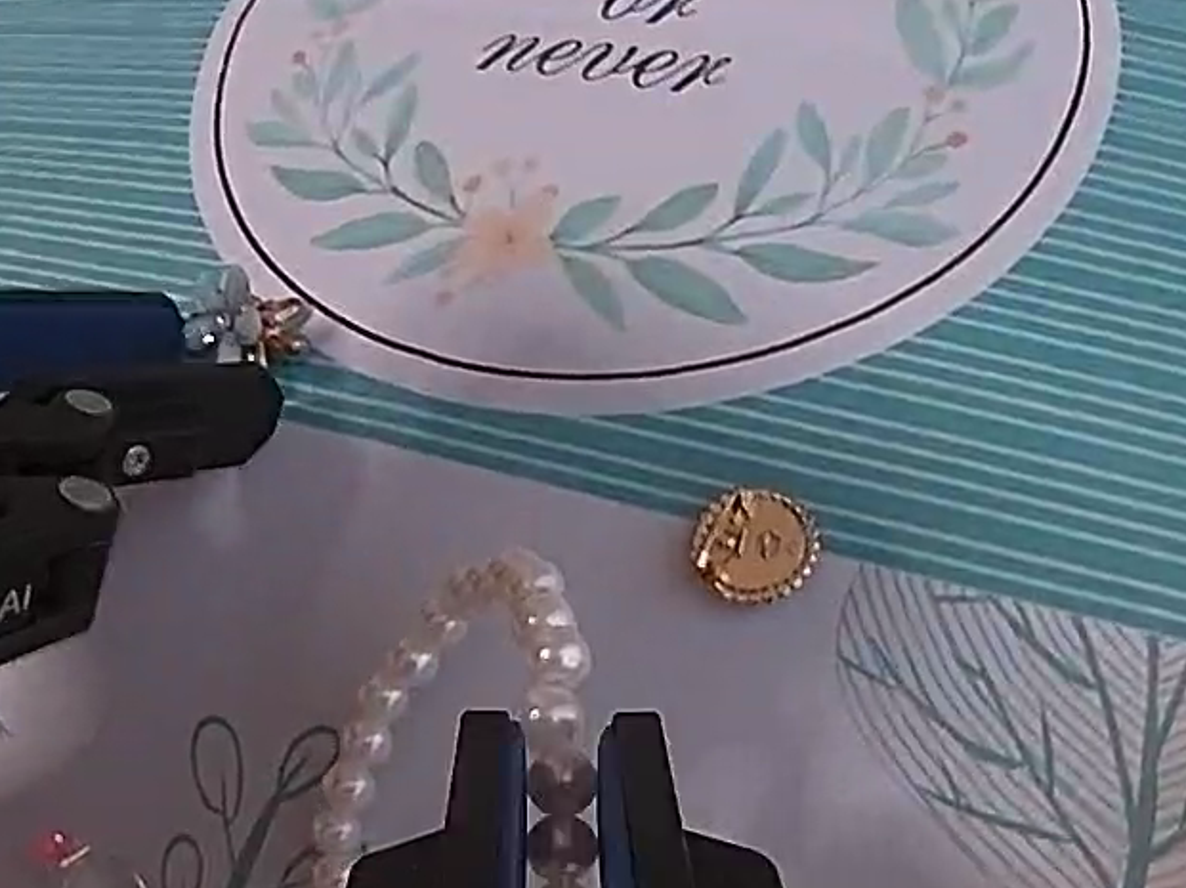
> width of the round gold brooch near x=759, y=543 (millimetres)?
20
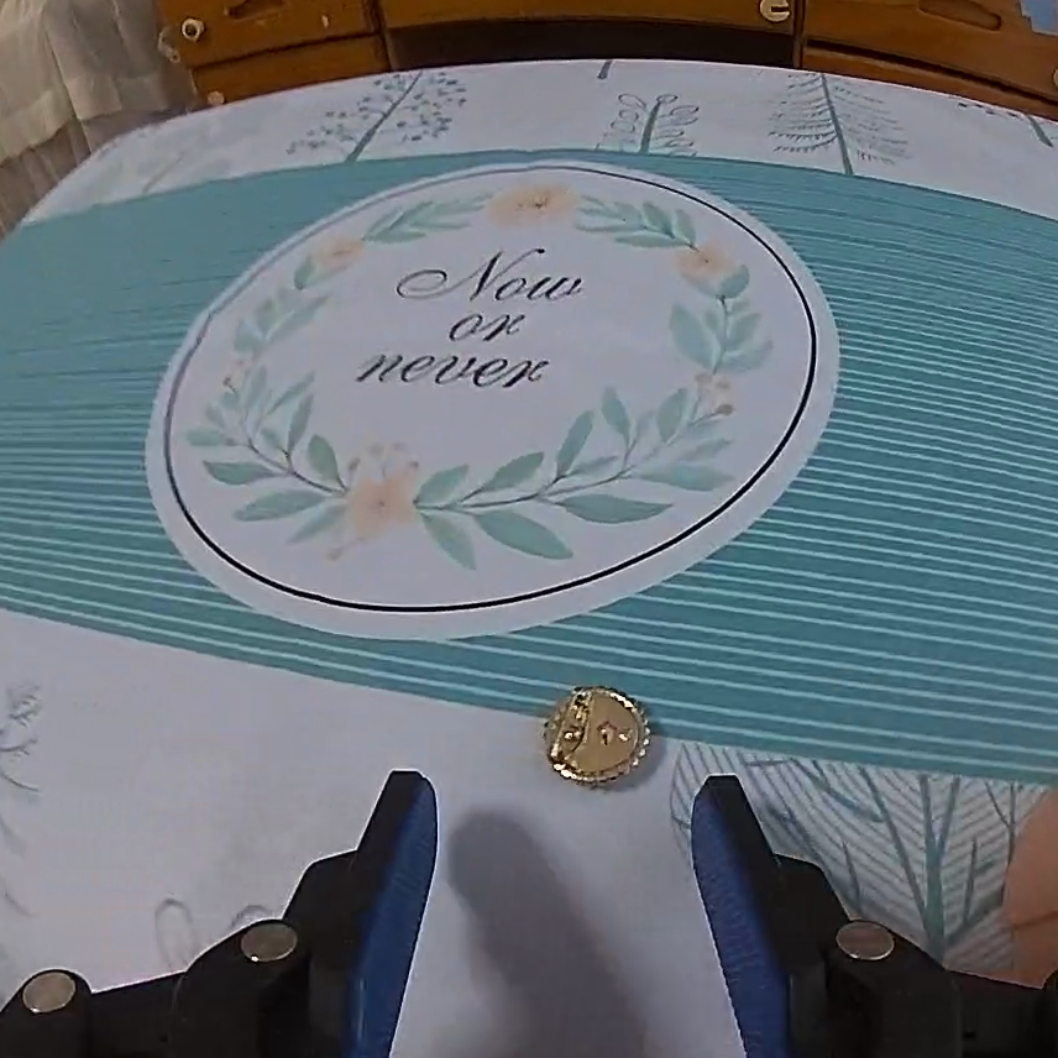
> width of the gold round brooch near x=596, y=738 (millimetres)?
19
